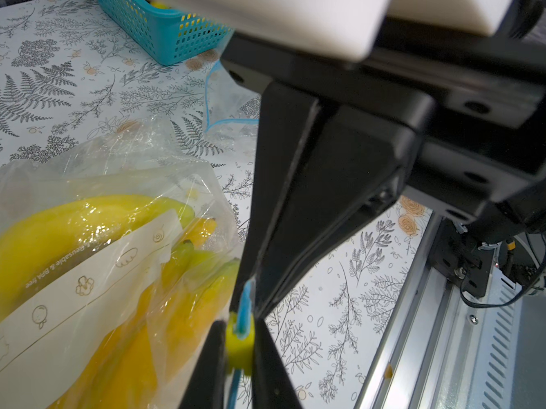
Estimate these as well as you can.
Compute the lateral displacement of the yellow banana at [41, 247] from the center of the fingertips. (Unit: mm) Left by 129 millimeters.
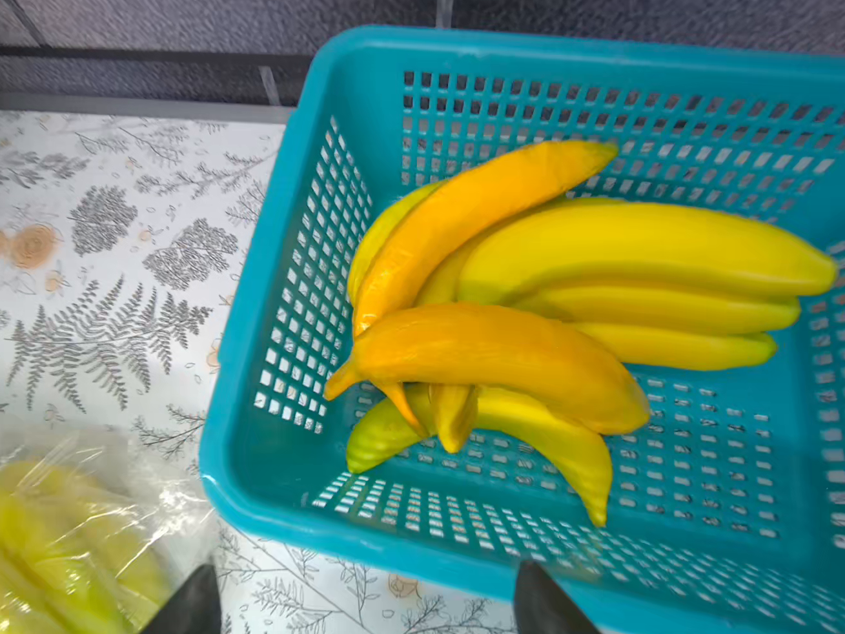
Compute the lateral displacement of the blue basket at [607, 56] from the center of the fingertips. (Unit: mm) Right by 131 millimeters.
